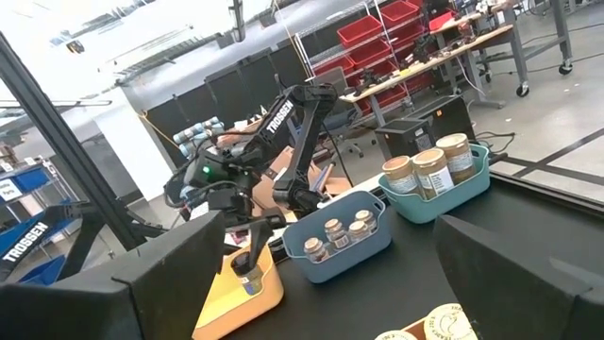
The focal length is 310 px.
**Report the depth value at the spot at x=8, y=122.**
Around 370.7 cm.

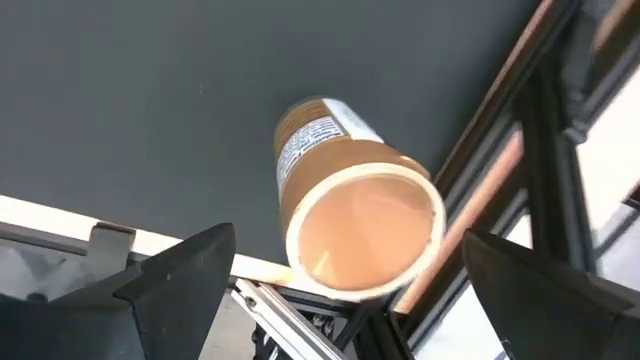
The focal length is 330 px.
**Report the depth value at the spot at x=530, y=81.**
Around 19.6 cm.

